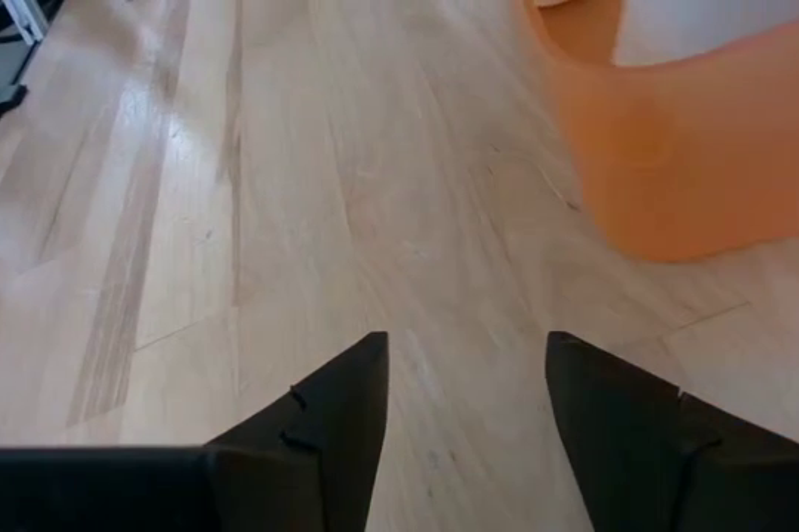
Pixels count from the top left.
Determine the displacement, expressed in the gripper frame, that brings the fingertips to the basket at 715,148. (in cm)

right: 4.5 cm, up: 4.6 cm, back: 0.4 cm

